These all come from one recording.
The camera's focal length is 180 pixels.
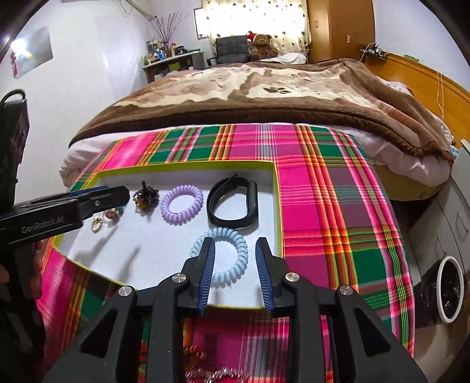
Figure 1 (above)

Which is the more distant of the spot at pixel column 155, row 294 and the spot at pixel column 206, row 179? spot at pixel column 206, row 179
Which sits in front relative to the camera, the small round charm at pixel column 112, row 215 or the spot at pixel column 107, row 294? spot at pixel column 107, row 294
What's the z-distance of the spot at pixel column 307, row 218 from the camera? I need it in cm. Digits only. 17.9
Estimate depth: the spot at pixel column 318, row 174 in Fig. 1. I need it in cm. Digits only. 21.8
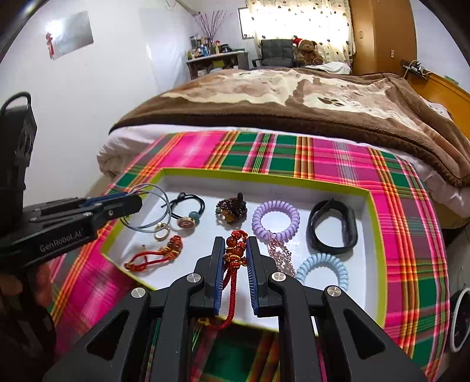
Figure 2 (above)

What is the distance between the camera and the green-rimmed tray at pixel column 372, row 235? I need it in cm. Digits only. 14.0
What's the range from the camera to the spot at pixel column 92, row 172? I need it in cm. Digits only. 110.5
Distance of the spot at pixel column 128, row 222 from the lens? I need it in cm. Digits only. 20.0
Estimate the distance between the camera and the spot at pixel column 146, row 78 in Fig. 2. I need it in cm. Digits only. 138.5
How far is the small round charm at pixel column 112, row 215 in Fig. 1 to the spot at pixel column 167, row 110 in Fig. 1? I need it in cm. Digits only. 41.3
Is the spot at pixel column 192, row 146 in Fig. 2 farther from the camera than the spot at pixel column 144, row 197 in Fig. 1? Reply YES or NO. YES.
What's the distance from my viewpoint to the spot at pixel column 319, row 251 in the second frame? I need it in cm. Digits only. 15.9
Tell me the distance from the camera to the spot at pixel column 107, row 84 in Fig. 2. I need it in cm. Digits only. 100.0
